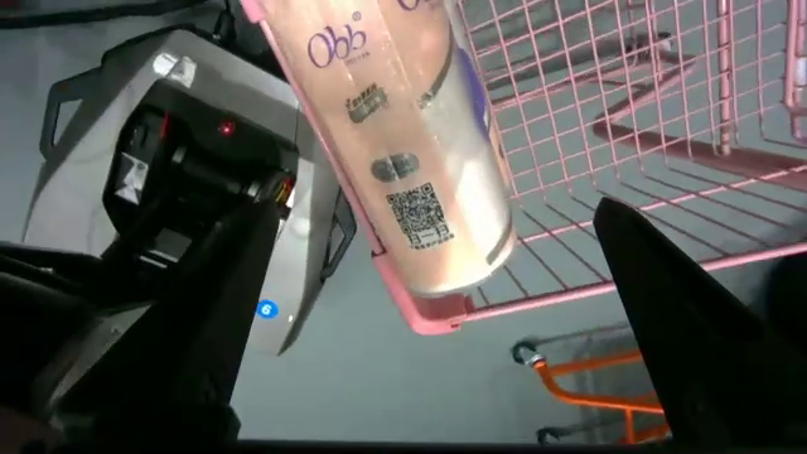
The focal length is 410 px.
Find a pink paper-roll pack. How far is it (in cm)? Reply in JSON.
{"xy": [376, 64], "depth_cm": 19.2}
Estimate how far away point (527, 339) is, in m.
1.129
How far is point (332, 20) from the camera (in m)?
0.184
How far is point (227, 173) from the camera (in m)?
0.744
